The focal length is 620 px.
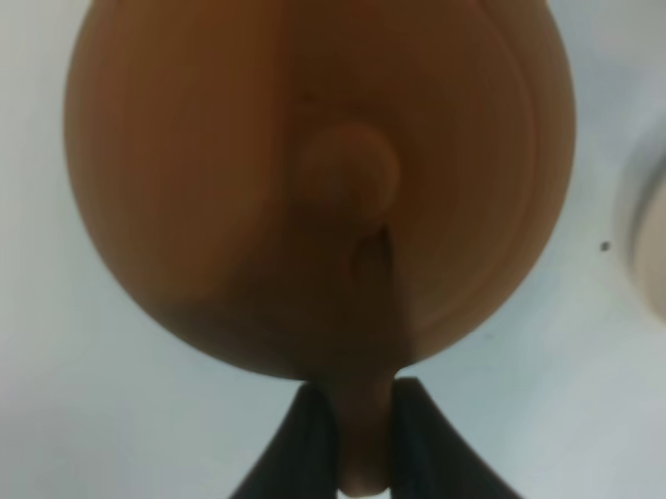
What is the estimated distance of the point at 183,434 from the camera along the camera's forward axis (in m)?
0.275

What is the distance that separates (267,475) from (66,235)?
0.182 meters

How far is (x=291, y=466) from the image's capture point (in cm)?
8.7

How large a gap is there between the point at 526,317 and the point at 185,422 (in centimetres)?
16.5

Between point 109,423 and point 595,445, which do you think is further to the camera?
point 595,445

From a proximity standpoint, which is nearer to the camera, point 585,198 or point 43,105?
point 43,105

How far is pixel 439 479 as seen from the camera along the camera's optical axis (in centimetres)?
8.2

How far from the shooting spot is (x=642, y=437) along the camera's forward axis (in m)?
0.359

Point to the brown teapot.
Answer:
(312, 188)

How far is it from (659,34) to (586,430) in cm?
20.4

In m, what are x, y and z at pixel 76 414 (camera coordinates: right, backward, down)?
(-0.104, -0.260, 0.066)

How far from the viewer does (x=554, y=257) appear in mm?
296

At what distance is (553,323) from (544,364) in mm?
23

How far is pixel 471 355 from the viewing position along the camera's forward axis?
302 millimetres

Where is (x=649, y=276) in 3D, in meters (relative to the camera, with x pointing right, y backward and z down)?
(0.161, -0.320, 0.011)

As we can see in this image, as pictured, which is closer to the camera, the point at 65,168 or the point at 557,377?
the point at 65,168

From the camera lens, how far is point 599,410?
0.342 meters

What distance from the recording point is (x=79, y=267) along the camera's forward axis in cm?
24.3
